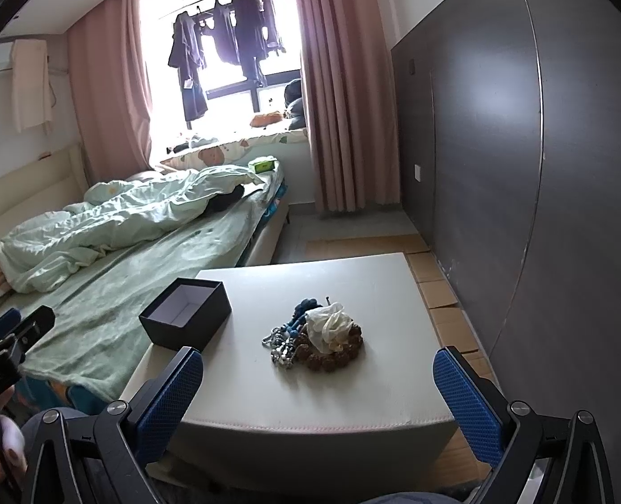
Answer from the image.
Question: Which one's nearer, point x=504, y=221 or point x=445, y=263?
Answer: point x=504, y=221

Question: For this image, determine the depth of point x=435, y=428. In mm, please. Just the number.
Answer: 219

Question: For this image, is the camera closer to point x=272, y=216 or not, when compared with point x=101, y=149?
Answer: Yes

